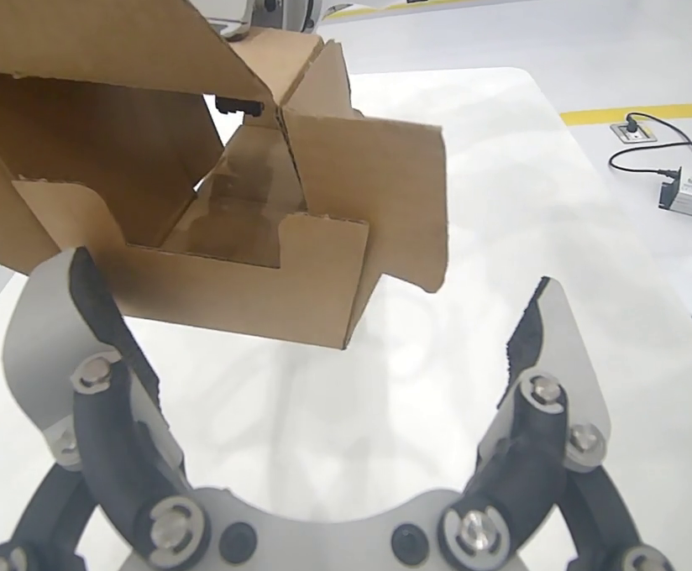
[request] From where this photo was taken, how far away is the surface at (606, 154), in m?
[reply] 1.370 m
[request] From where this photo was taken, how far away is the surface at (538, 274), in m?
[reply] 0.338 m
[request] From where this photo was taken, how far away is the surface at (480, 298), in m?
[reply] 0.327 m
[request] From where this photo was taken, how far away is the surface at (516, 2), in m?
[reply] 2.419 m
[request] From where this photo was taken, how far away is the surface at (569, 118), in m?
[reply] 1.530 m
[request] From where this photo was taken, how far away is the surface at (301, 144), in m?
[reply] 0.085 m
